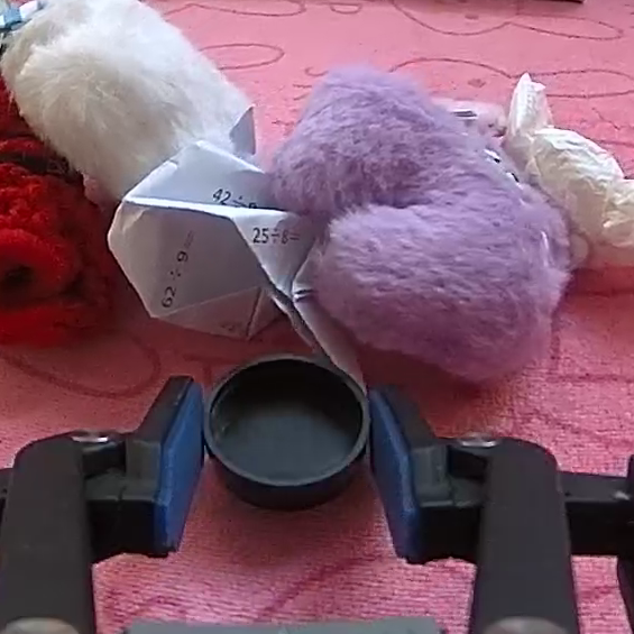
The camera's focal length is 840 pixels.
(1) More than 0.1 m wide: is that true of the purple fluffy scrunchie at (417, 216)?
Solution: No
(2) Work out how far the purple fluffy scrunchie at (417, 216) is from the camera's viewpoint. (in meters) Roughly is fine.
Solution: 0.18
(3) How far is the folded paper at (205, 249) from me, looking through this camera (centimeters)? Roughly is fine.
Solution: 18
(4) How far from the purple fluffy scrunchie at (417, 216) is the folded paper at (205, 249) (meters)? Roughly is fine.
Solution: 0.05
